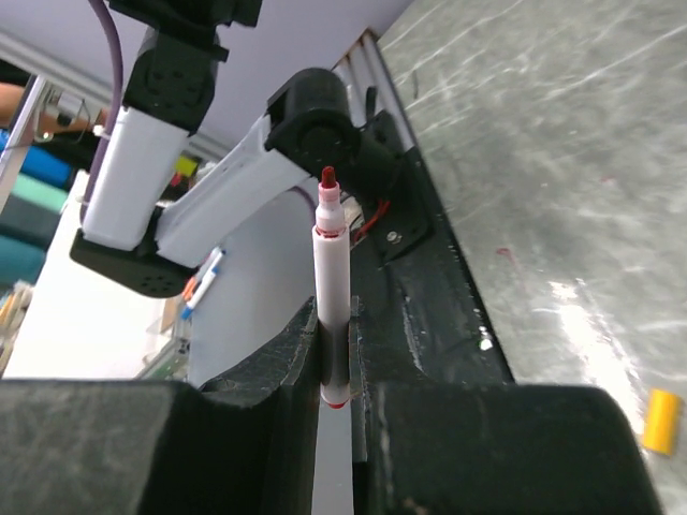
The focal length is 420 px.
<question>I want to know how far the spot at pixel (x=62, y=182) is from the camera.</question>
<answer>roughly 2.535 m</answer>
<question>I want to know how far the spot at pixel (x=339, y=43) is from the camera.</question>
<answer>roughly 0.634 m</answer>
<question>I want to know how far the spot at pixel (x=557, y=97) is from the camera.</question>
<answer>roughly 0.338 m</answer>
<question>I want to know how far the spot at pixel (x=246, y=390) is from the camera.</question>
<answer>roughly 0.070 m</answer>
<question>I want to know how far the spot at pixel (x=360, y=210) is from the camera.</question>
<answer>roughly 0.471 m</answer>
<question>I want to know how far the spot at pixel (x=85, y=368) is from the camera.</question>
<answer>roughly 1.985 m</answer>
